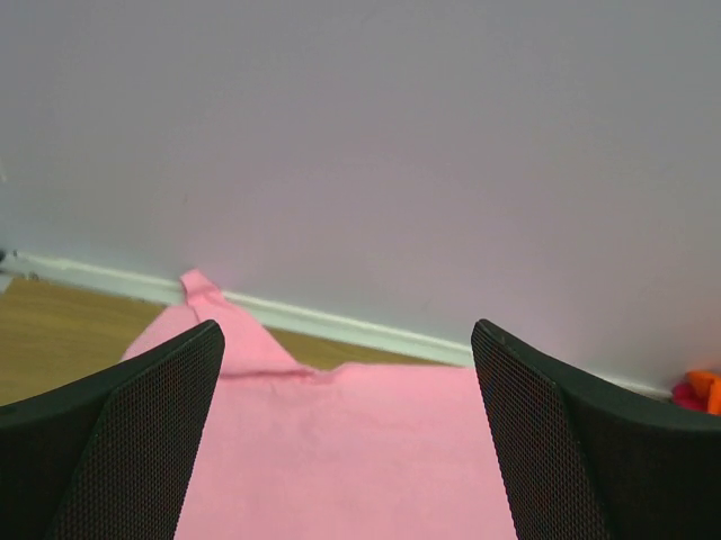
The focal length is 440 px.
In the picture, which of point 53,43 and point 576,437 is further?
point 53,43

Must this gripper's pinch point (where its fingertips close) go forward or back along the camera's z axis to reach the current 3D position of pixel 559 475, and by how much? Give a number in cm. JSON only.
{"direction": "back", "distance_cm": 6.4}

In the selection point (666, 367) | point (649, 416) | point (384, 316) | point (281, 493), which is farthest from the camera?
point (666, 367)

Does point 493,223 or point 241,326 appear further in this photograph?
point 241,326

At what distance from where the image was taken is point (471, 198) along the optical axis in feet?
1.453

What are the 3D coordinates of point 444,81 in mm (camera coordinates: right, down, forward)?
(66, -159, 359)

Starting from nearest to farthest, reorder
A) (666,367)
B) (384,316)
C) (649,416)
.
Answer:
(649,416) < (384,316) < (666,367)

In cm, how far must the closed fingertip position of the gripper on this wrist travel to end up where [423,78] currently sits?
27.9

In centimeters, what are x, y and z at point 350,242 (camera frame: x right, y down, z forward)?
(-1.4, -3.6, 48.9)

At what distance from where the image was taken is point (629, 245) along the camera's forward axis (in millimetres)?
484

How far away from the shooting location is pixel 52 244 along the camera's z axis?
0.500m

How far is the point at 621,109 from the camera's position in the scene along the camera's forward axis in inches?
14.65

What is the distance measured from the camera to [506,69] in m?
0.350

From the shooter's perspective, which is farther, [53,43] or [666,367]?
[666,367]

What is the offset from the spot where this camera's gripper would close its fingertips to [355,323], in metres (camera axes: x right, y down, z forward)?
(-0.004, 0.045, 0.435)

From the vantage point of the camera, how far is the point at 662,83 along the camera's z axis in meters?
0.356

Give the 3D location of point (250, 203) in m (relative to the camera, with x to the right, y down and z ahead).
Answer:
(-0.116, -0.074, 0.453)

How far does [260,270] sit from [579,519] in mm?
478

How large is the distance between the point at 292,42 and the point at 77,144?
9.08 inches

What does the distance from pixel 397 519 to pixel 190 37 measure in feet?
1.537

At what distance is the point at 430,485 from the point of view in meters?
0.469

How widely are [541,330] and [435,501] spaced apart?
26.9 centimetres

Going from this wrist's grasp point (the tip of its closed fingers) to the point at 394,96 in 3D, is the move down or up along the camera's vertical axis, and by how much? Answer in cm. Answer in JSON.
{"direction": "up", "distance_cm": 16.9}

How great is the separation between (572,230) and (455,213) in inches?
5.13

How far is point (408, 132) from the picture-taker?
392 millimetres

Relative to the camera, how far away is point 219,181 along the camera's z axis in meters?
0.435
